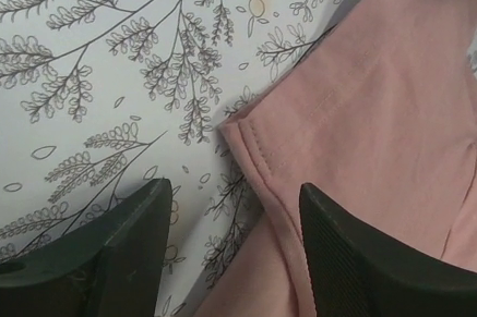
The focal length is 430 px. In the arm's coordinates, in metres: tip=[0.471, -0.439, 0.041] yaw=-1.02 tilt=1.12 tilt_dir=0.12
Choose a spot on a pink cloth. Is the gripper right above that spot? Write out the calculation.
Pink cloth: at (382, 119)
Spot straight below the gripper: (198, 188)
Gap right in the picture ≈ 0.082 m
Gap up in the picture ≈ 0.032 m
Picture right, in the arm's axes = (cos(yaw), sin(yaw)) = (cos(-1.02), sin(-1.02)) = (0.523, -0.852)
Picture up, in the arm's axes = (-sin(yaw), cos(yaw)) = (0.852, 0.523)
Move = gap right × picture right + gap up × picture up = 0.082 × (0.523, -0.852) + 0.032 × (0.852, 0.523) = (0.070, -0.053) m
New position = tip + move = (0.471, -0.439) + (0.070, -0.053) = (0.541, -0.492) m
Length of the move = √(0.070² + (-0.053)²) = 0.088 m
Lined up (within 0.02 m)? 0.088 ≥ 0.02, so no
